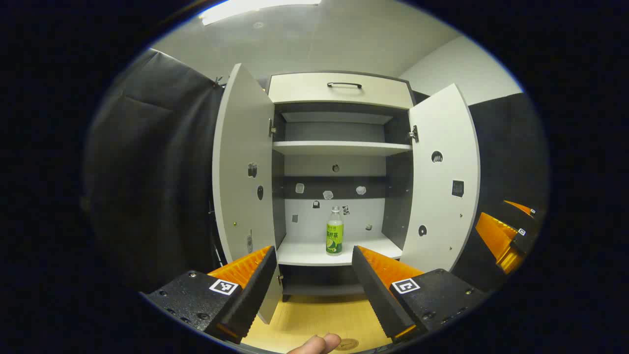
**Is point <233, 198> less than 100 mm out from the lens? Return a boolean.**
False

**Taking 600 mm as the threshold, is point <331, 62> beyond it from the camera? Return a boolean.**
True

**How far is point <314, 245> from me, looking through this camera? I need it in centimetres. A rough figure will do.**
Roughly 63 cm

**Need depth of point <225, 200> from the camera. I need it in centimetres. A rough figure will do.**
Roughly 22 cm

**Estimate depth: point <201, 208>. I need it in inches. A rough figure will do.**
Roughly 26 in

